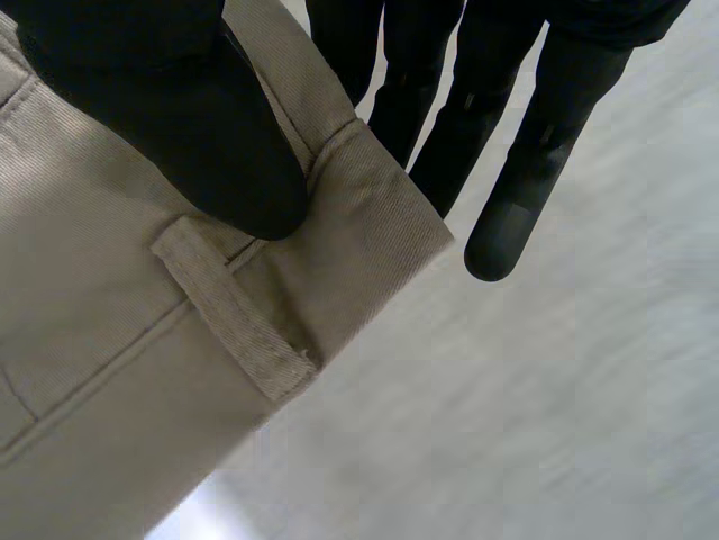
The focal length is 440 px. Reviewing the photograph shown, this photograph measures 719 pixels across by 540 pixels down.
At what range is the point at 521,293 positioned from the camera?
0.516 meters

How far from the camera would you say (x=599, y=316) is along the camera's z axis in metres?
0.498

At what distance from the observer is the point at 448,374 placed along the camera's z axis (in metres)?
0.531

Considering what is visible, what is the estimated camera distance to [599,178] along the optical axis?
50.2cm

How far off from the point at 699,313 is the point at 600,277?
4.19 inches

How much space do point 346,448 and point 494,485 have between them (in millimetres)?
181

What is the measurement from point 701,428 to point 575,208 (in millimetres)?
271

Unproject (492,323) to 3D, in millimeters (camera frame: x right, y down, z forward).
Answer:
(162, 67, 522)

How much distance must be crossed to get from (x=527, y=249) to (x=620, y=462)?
259 mm

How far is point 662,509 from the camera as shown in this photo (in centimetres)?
47.9

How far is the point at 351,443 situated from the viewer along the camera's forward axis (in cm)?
55.4

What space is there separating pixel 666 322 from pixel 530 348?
14.7 cm

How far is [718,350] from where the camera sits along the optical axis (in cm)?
47.3

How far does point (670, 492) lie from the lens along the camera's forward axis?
1.569 ft

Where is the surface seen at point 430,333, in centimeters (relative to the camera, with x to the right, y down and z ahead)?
(9.1, 8.1, 53.7)

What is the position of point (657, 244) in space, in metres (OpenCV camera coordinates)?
(0.336, -0.024, 0.488)

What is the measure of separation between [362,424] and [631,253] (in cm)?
37.3

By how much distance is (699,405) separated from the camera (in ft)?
1.557
